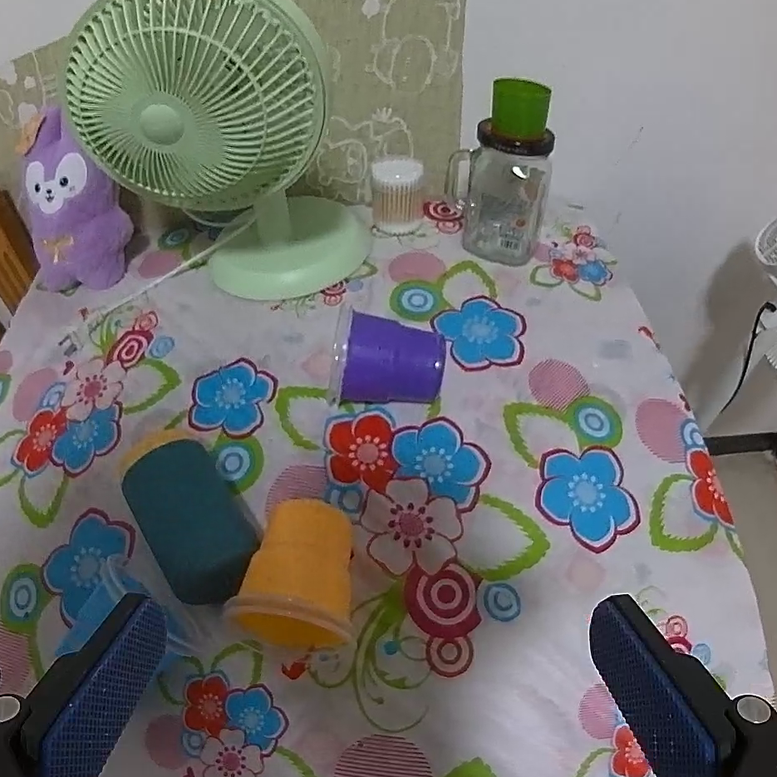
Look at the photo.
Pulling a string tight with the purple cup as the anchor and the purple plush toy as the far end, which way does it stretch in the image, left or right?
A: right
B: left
B
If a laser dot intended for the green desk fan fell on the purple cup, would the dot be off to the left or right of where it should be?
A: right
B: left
A
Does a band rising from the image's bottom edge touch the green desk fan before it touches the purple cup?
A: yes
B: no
B
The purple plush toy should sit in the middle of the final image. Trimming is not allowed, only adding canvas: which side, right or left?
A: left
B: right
A
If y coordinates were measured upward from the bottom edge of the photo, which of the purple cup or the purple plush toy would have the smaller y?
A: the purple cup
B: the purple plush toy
A
